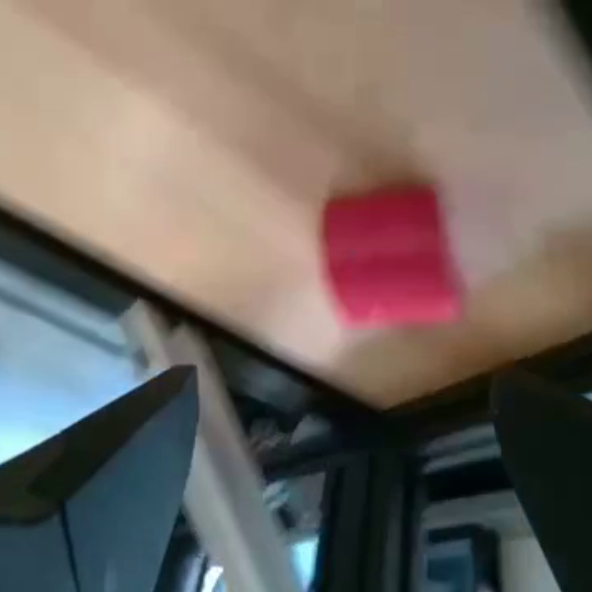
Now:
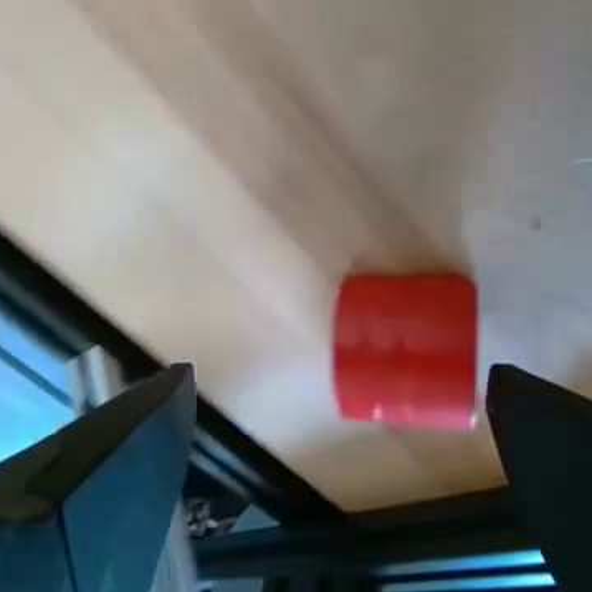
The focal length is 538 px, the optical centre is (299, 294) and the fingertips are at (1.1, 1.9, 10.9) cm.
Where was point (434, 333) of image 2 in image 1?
[406, 238]
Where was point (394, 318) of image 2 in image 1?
[372, 231]
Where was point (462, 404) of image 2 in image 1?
[446, 293]
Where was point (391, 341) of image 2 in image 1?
[372, 251]
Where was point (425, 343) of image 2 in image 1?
[401, 248]
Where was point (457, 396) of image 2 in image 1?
[440, 287]
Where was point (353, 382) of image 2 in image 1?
[352, 291]
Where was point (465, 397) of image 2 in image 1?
[446, 287]
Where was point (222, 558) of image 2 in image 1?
[288, 463]
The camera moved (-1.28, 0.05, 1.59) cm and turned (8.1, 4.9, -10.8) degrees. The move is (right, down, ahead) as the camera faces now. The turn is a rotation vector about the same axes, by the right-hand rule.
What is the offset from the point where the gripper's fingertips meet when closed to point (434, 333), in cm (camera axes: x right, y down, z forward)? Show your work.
Match in image 1: (406, 238)
Lens distortion: small
Without the rotation = (406, 238) rotated by (-8.1, -4.9, 10.8) degrees = (360, 331)
Shift in x = 360 - 434 = -74 px
Pixels from centre = 360 - 299 = 61 px
Depth = (focal length · move right - pixels from centre · move ahead) / shift = (538 · (-1.28) - 61 · 1.59) / (-74) = (-688.64 - 96.99) / (-74) = -785.63 / (-74) = 10.6 cm
Right of the camera = (x - centre x) · depth / focal length = (434 - 299) · 10.6 / 538 = 2.7 cm
Down from the camera = (y - centre y) · depth / focal length = (333 - 294) · 10.6 / 538 = 0.8 cm
From the fingertips = (right, down, depth) - fingertips = (2.7, 0.8, 10.6) - (1.1, 1.9, 10.9) = (1.6, -1.1, -0.3) cm
Between the fingers? maybe
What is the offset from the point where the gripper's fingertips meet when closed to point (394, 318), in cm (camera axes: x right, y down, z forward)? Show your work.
Match in image 1: (372, 231)
Lens distortion: small
Without the rotation = (372, 231) rotated by (-8.1, -4.9, 10.8) degrees = (329, 317)
Shift in x = 329 - 394 = -65 px
Pixels from centre = 329 - 299 = 30 px
Depth = (focal length · move right - pixels from centre · move ahead) / shift = (538 · (-1.28) - 30 · 1.59) / (-65) = (-688.64 - 47.7) / (-65) = -736.34 / (-65) = 11.3 cm
Right of the camera = (x - centre x) · depth / focal length = (394 - 299) · 11.3 / 538 = 2.0 cm
Down from the camera = (y - centre y) · depth / focal length = (318 - 294) · 11.3 / 538 = 0.5 cm
From the fingertips = (right, down, depth) - fingertips = (2.0, 0.5, 11.3) - (1.1, 1.9, 10.9) = (0.9, -1.4, 0.4) cm
Between the fingers? maybe
